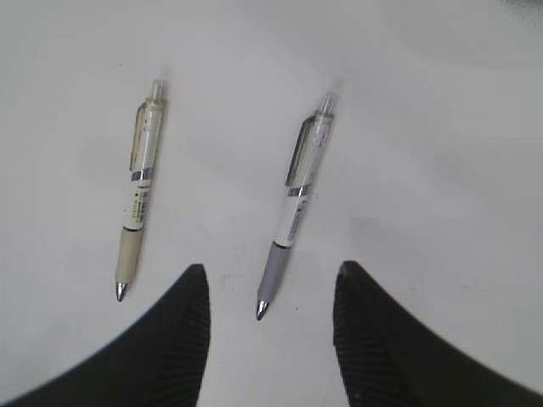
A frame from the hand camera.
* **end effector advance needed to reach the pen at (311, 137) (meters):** 0.125
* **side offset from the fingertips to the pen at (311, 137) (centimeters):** 2.6 to the right
